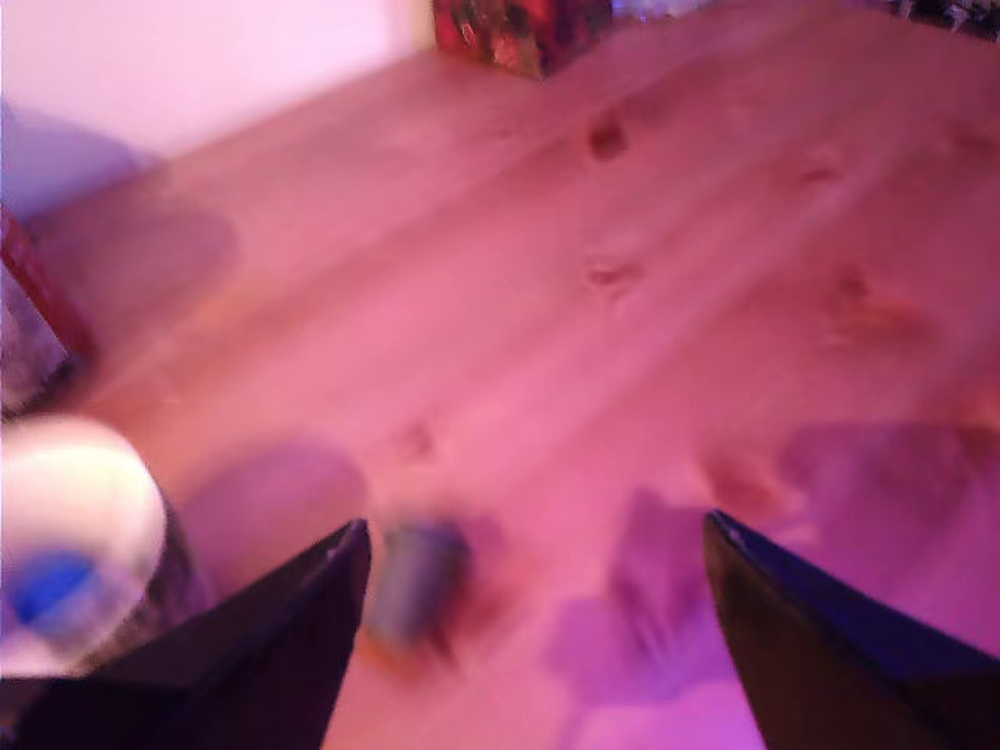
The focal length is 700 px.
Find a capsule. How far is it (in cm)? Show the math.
Position in the image: (419, 580)
Endpoints: (396, 644), (435, 522)
Span in pixels = √((435 - 396)² + (644 - 522)²) = 128 px
Physical span ≈ 4.9 cm
Distance from the camera = focal length × physical span / span in pixels = 700 × 4.9 / 128 = 26.8 cm
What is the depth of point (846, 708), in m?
0.080
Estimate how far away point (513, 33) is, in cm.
53.7
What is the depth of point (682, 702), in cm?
23.6
